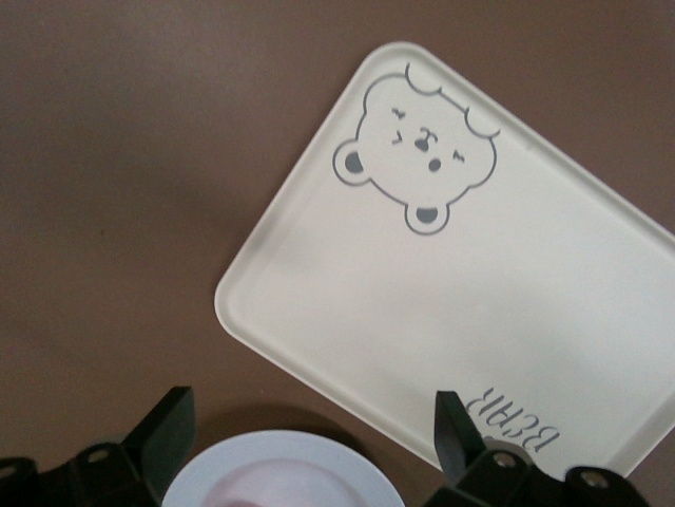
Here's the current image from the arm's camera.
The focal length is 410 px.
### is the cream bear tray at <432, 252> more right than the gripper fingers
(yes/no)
Yes.

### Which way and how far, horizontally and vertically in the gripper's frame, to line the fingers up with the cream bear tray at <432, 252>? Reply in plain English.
The gripper should go 84 millimeters to the right and 52 millimeters up.

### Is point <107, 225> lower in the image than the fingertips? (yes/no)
No.

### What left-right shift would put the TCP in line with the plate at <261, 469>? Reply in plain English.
It comes to 60 millimeters to the left.

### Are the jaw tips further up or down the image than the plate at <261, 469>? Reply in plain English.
The jaw tips are further up in the image.

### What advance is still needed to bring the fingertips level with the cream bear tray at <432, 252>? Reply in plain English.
It's 170 millimeters.

